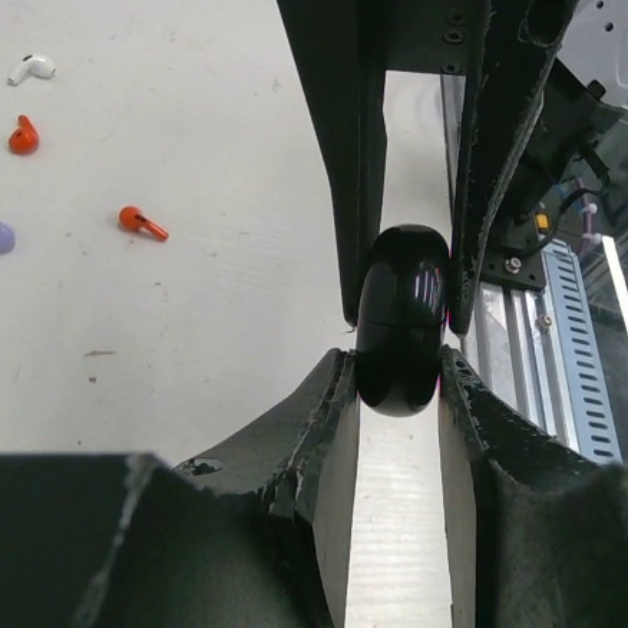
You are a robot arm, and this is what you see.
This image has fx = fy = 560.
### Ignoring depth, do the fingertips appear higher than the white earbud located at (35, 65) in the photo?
No.

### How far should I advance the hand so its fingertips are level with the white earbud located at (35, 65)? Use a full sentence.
In the pointing direction, the distance still to close between the jaws and the white earbud located at (35, 65) is 0.30 m.

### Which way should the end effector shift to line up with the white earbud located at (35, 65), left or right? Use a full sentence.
Relative to my fingers, the white earbud located at (35, 65) is on my left.

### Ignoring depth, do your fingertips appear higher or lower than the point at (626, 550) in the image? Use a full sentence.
In the image, the fingertips appear higher than the point at (626, 550).

